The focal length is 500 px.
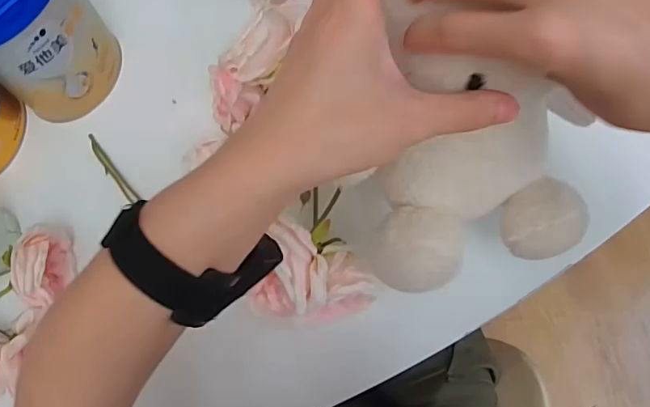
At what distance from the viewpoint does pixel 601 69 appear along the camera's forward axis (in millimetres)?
165

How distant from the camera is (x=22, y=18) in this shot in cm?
32.7

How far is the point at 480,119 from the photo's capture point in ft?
0.77

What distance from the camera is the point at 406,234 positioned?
1.057 ft

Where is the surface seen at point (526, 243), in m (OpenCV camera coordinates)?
(0.148, 0.032, 0.345)

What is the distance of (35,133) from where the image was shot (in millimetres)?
486

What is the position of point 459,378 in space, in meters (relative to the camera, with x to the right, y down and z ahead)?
(0.165, 0.217, 0.568)

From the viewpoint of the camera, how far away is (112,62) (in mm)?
475

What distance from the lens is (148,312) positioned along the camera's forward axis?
215 millimetres

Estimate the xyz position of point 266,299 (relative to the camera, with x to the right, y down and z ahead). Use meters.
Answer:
(-0.043, 0.072, 0.363)

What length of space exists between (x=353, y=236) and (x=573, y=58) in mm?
266

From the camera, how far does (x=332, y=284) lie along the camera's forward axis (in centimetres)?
37.0

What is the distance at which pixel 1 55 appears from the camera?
344 mm
